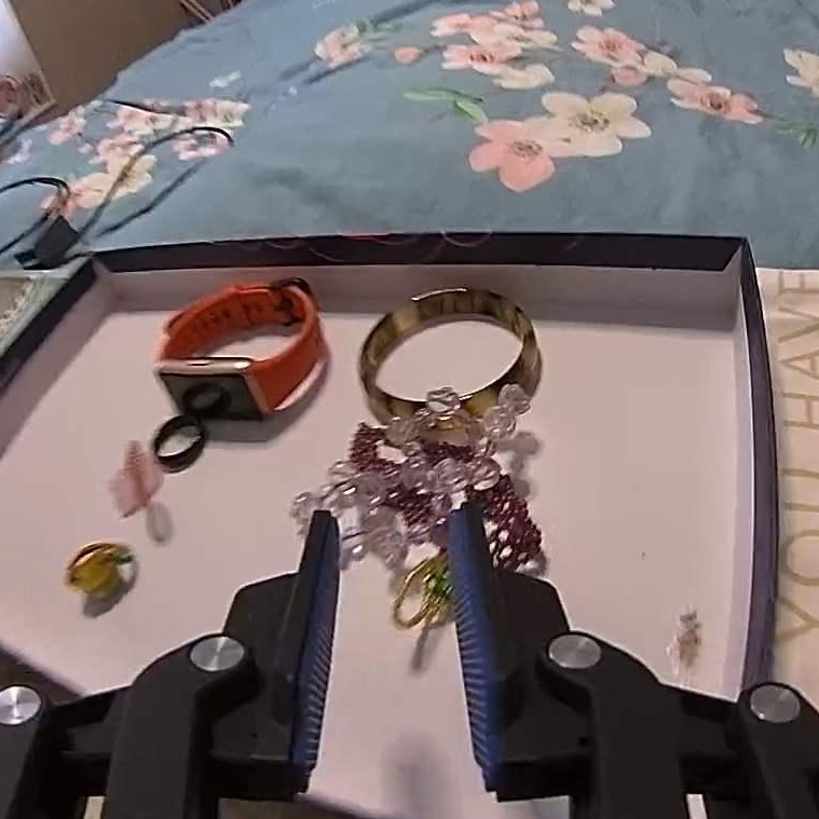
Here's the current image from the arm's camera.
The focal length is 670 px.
will need to grip the orange watch, how wide is it
Answer in centimetres. Answer in JSON.
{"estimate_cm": 6.3}
Measure the straight-line distance from the pink charm near (137, 479) to the orange watch near (209, 386). Answer in centimetres. Answer in JSON.
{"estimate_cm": 4.2}
What's the z-distance of the orange watch from the camera (centimetres)? Answer in JSON.
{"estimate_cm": 22.7}
